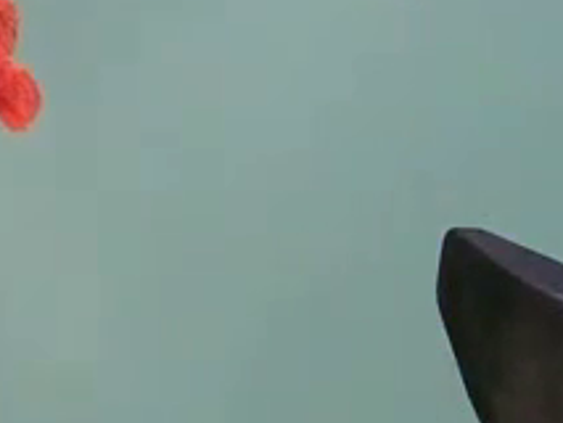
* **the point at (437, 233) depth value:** 20 in.
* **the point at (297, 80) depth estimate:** 20 in.
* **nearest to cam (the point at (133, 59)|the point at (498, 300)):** The point at (498, 300).
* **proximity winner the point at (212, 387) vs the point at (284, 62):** The point at (212, 387).
